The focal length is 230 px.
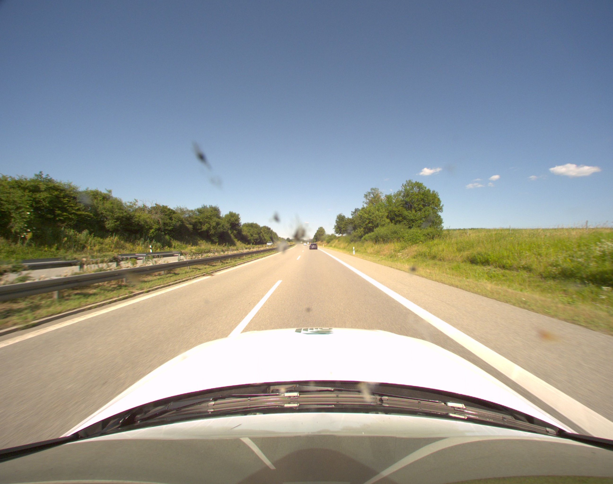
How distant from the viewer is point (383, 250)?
28.5 metres

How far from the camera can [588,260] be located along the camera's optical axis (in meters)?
8.27

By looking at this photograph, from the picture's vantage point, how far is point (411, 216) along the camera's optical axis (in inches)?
2246

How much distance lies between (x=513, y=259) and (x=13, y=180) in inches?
1574

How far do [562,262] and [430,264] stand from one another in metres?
7.31

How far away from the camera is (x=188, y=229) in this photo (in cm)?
4622

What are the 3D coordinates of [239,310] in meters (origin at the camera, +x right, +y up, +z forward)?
(-1.59, -1.56, 5.15)

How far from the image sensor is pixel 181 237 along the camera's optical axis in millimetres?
44390

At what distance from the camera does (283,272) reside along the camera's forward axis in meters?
11.8

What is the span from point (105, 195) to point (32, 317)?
109ft

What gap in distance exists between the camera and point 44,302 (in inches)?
212

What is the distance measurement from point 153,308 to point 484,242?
61.1ft

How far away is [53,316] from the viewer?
4.86 m

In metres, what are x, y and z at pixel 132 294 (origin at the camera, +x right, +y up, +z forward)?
(-5.32, -1.58, 6.85)

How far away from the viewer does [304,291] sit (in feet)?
23.1

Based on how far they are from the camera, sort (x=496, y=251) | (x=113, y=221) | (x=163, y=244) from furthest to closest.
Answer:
1. (x=163, y=244)
2. (x=113, y=221)
3. (x=496, y=251)

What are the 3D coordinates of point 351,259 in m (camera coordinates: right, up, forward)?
(3.44, -1.59, 19.25)

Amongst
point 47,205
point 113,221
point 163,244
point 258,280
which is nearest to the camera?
point 258,280

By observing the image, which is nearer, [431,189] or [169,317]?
[169,317]

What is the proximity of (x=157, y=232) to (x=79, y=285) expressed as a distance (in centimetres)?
3607

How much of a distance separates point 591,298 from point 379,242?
28.6m

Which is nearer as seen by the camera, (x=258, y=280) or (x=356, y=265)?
(x=258, y=280)

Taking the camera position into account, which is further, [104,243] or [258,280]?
[104,243]
